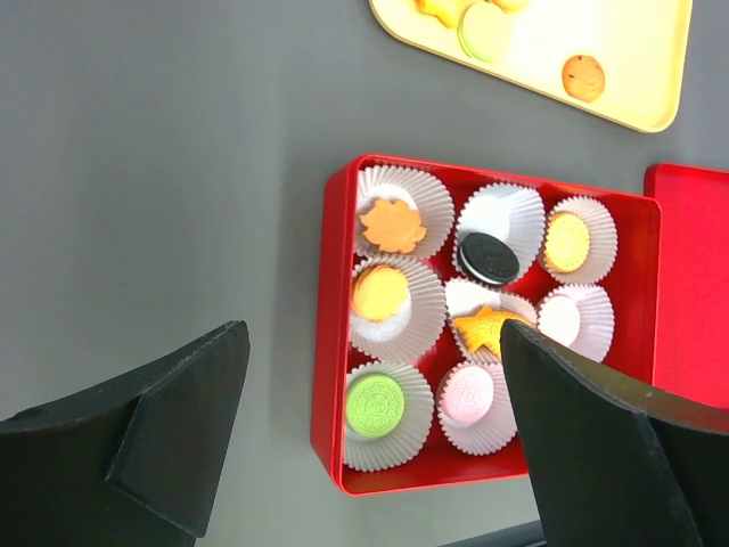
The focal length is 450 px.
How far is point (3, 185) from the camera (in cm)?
24.4
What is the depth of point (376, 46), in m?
0.317
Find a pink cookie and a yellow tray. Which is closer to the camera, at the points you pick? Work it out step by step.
Pink cookie: pixel (467, 398), depth: about 33.5 cm
Yellow tray: pixel (636, 39), depth: about 40.1 cm
Compare the depths: 33.5 < 40.1
Closer to the camera: pink cookie
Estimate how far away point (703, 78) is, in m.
0.434
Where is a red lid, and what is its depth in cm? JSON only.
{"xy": [691, 333], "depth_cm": 43.7}
